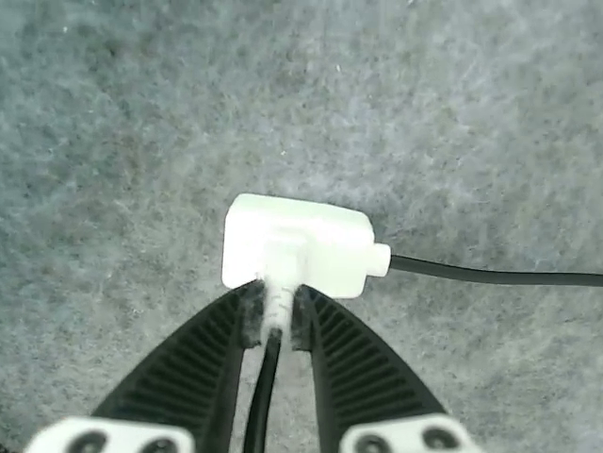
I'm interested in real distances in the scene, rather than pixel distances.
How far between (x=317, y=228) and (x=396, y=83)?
0.05 m

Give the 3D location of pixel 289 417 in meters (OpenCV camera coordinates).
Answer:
(-0.010, 0.090, 0.202)

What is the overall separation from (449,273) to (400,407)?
8.2cm

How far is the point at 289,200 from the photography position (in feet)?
0.48

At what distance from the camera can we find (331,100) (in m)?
0.13

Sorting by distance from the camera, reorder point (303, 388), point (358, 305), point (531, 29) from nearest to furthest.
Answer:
point (531, 29) < point (358, 305) < point (303, 388)

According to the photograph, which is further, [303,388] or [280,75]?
[303,388]

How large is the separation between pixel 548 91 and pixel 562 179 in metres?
0.03

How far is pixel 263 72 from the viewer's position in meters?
0.13

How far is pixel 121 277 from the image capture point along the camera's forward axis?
16.6cm

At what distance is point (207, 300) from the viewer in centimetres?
17.1

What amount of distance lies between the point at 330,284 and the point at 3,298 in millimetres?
134

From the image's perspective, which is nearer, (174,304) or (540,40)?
(540,40)

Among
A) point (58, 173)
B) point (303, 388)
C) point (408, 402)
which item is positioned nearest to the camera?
point (408, 402)

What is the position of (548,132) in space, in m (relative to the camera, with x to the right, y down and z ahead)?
(0.076, -0.030, 0.137)

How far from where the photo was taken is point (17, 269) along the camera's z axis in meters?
0.17

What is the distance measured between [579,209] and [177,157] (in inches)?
5.52

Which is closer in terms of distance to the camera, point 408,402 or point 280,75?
point 408,402

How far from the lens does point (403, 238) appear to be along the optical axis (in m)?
0.16

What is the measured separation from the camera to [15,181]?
148 millimetres

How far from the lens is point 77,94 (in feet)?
0.44

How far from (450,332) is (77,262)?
150mm

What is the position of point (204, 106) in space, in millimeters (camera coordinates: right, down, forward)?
(-34, -38, 136)
